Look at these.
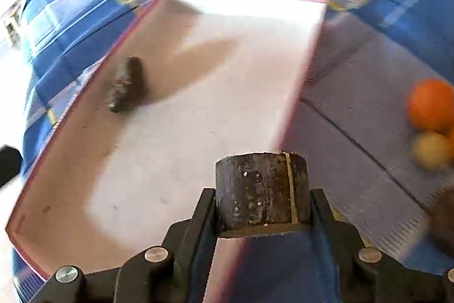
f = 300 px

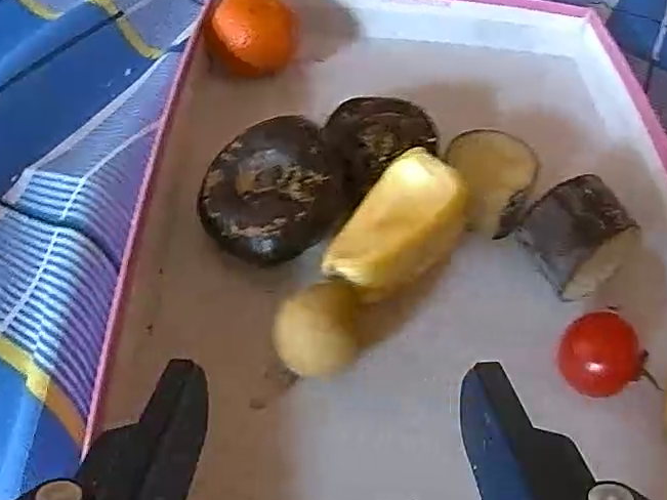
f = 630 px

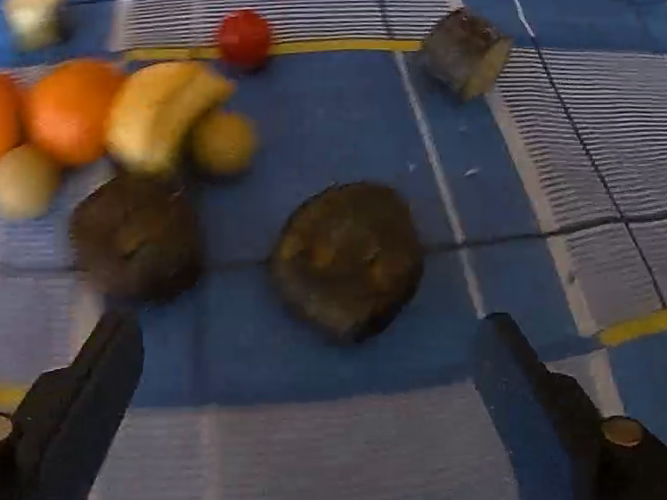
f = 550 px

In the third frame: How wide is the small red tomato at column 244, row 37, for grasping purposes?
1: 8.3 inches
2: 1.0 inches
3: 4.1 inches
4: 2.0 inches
2
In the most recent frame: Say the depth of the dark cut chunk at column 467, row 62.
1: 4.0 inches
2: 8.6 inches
2
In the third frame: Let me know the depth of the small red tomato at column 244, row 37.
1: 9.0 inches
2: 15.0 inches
1
